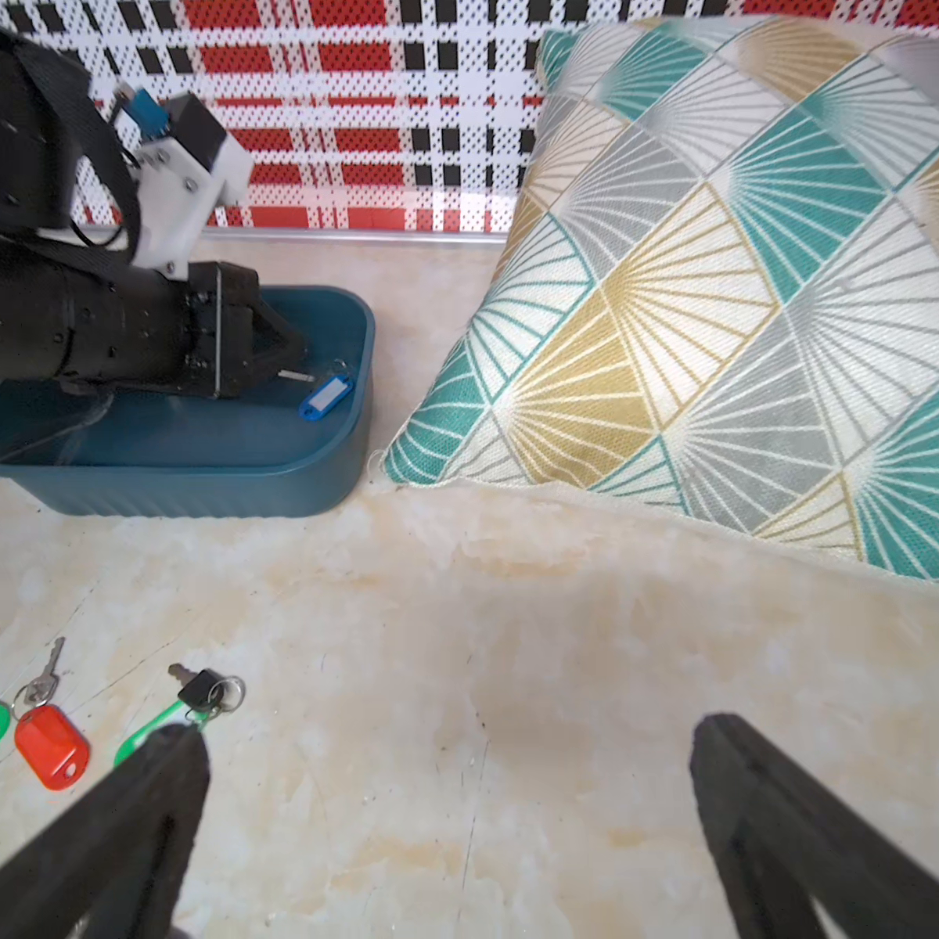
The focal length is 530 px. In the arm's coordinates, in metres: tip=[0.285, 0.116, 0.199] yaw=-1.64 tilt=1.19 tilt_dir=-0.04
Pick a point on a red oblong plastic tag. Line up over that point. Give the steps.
Red oblong plastic tag: at (55, 748)
Where the gripper would land: (467, 880)
Gap right in the picture ≈ -0.212 m
Gap up in the picture ≈ 0.048 m
Picture right, in the arm's axes = (cos(yaw), sin(yaw)) = (cos(-1.64), sin(-1.64)) = (-0.069, -0.998)
Picture up, in the arm's axes = (-sin(yaw), cos(yaw)) = (0.998, -0.069)
Move = gap right * picture right + gap up * picture up = -0.212 * (-0.069, -0.998) + 0.048 * (0.998, -0.069) = (0.063, 0.208) m
New position = tip + move = (0.285, 0.116) + (0.063, 0.208) = (0.348, 0.324) m
Length of the move = sqrt(0.063^2 + 0.208^2) = 0.217 m
Lined up before moving (within 0.02 m)? 0.217 >= 0.02, so no
